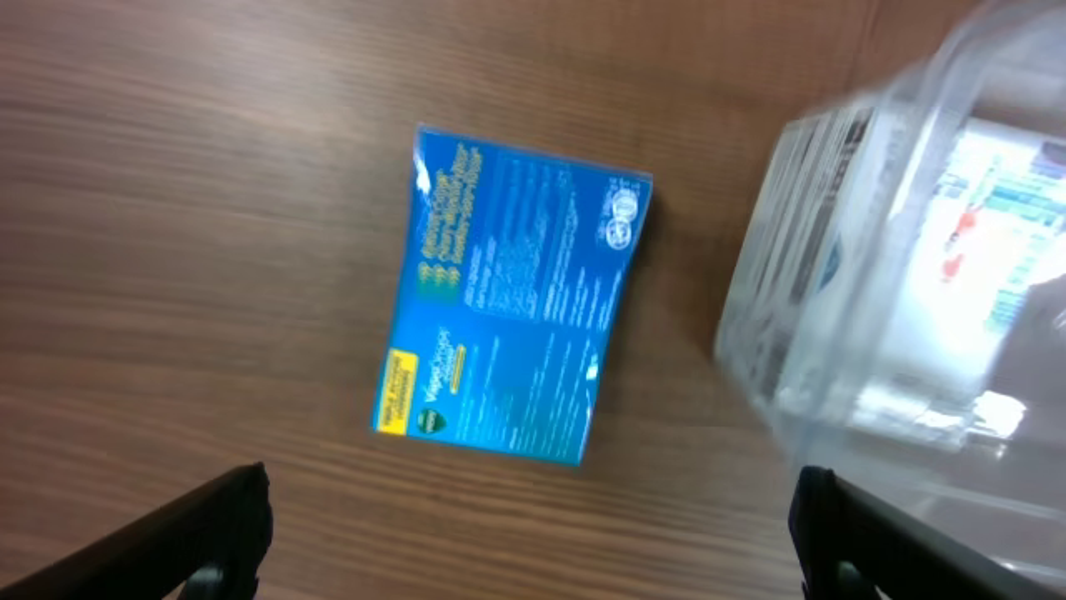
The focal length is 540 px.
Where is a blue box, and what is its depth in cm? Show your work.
Position in the image: (527, 217)
Opposite edges: (485, 449), (535, 154)
Size in pixels = √((535 − 485)² + (449 − 154)²) = 299 px
Real size ≈ 10.9 cm
Depth = focal length × real size / size in pixels = 540 × 10.9 / 299 = 19.7 cm
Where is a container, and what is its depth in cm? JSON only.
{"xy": [890, 344], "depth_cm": 18.8}
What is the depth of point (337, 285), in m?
0.221
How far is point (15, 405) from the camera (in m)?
0.228
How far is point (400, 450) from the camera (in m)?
0.236
